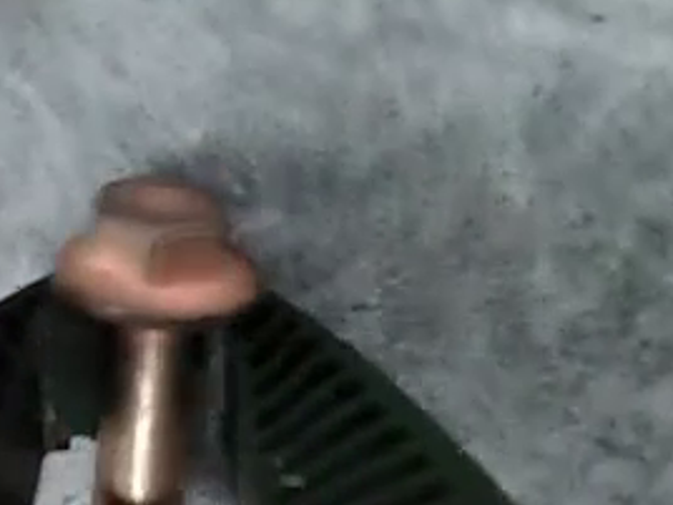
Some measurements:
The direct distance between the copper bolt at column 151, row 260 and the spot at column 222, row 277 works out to 0.3 inches.
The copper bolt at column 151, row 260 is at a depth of 4.1 inches.
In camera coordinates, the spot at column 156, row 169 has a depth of 4.4 inches.
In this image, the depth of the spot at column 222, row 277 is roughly 4.2 inches.
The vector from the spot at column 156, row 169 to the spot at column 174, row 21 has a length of 0.6 inches.
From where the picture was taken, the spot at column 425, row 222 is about 4.5 inches away.
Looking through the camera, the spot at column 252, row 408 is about 4.2 inches away.
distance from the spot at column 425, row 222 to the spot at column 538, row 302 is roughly 0.5 inches
